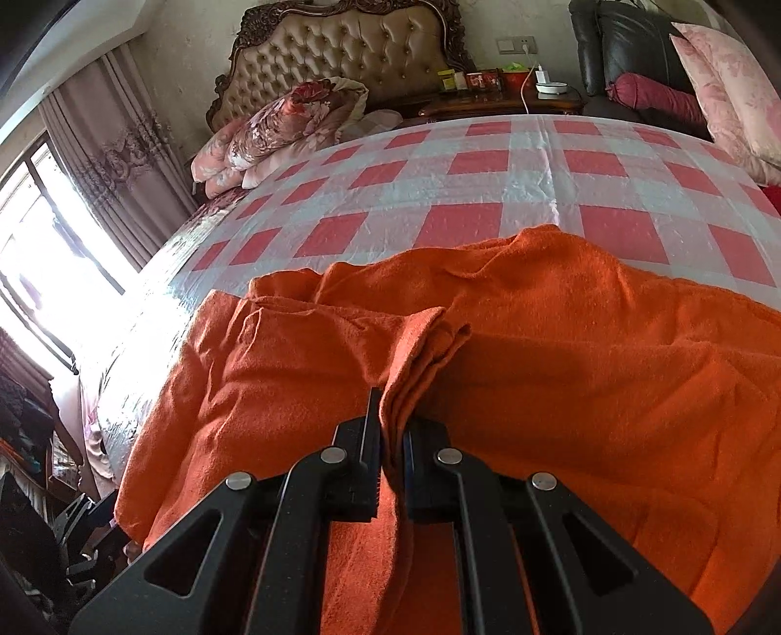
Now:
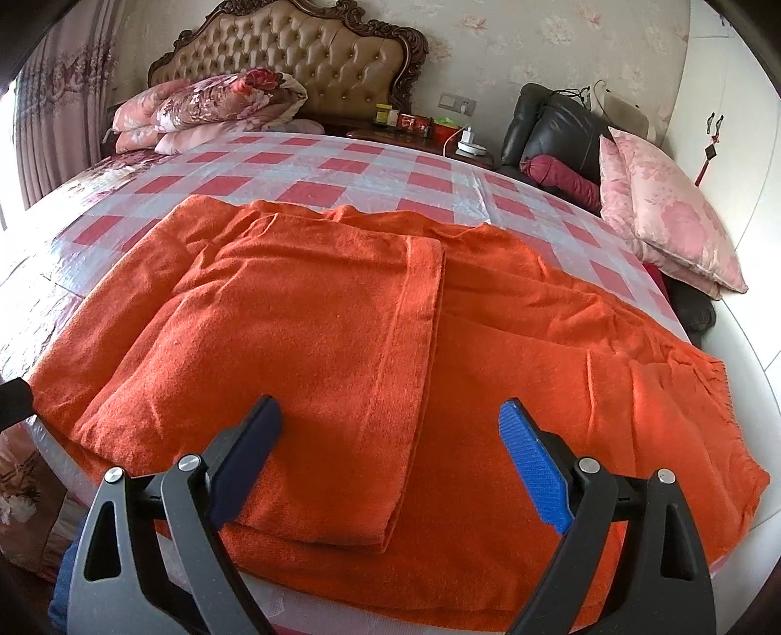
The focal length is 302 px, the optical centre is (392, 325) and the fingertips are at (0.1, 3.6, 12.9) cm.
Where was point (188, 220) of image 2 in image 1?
[199, 324]
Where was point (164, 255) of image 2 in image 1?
[184, 376]
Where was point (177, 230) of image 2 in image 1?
[193, 338]
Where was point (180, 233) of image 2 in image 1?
[195, 341]
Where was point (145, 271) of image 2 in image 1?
[172, 396]
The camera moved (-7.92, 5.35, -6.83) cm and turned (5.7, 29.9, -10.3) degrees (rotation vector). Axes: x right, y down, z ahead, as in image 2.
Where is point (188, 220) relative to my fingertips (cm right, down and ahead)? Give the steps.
In image 1: (199, 324)
Lens distortion: significant, but it mostly cancels in the depth
With the camera's turn undone = (199, 324) rotated by (-5.7, -29.9, 10.3) degrees = (-181, 281)
Disparity in x = -181 − 188 = -369 px
Pixels from centre = -181 − 392 = -573 px
Depth = (focal length × move right − pixels from centre × move ahead) / disparity = (302 × (-7.92) − (-573) × (-6.83)) / (-369) = (-2391.84 − 3913.59) / (-369) = -6305.43 / (-369) = 17.1 cm
Right of the camera ≈ -14.6 cm
Down from the camera ≈ -7.5 cm
From the fingertips = (right, down, depth) − fingertips = (-14.6, -7.5, 17.1) − (0.1, 3.6, 12.9) = (-14.7, -11.1, 4.2) cm
Is that point where the fingertips would close? no
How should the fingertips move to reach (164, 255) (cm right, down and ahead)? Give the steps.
In image 1: (184, 376)
Lens distortion: significant, but it mostly cancels in the depth
With the camera's turn undone = (184, 376) rotated by (-5.7, -29.9, 10.3) degrees = (-276, 372)
Disparity in x = -276 − 164 = -440 px
Pixels from centre = -276 − 392 = -668 px
Depth = (focal length × move right − pixels from centre × move ahead) / disparity = (302 × (-7.92) − (-668) × (-6.83)) / (-440) = (-2391.84 − 4562.44) / (-440) = -6954.28 / (-440) = 15.8 cm
Right of the camera ≈ -15.5 cm
Down from the camera ≈ -4.7 cm
From the fingertips = (right, down, depth) − fingertips = (-15.5, -4.7, 15.8) − (0.1, 3.6, 12.9) = (-15.6, -8.3, 2.9) cm
Is that point where the fingertips would close? no
